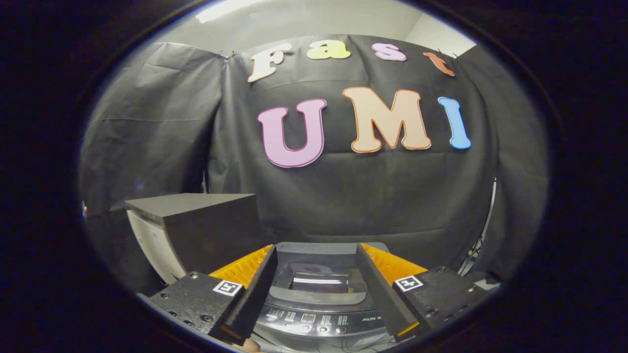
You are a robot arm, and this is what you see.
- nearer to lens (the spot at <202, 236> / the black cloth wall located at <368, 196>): the spot at <202, 236>
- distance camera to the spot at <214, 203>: 30.4 cm
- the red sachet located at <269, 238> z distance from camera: no red sachet visible
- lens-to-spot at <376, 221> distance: 57.6 cm
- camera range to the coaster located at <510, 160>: can't see any coaster
